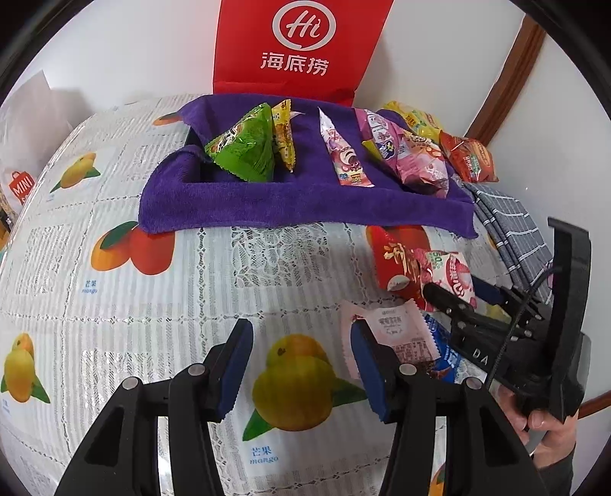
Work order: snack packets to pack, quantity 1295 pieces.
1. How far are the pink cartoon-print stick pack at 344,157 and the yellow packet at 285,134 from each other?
0.070 m
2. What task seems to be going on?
Sorting snack packets
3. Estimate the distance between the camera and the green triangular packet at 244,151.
Roughly 0.152 m from the viewpoint.
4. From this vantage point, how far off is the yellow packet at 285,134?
I'd say 0.194 m.
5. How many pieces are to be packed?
The work order lists 1295 pieces.
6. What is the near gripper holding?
The near gripper's jaws are open and it doesn't appear to be holding anything.
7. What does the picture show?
Colourful snack packets lie on a fruit-print tablecloth and a purple towel, with a red bag behind them and black grippers in view.
